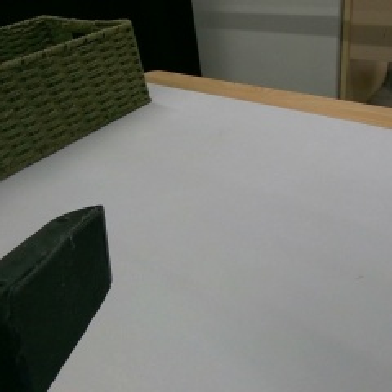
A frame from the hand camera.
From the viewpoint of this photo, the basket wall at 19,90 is 44.3 centimeters away.
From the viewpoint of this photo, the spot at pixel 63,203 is 39.7 centimeters away.
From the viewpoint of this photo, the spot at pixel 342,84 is 143.8 centimeters away.
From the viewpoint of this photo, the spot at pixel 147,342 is 24.4 centimeters away.
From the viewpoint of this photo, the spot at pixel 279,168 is 36.9 centimeters away.
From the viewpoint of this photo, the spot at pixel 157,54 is 146.8 centimeters away.
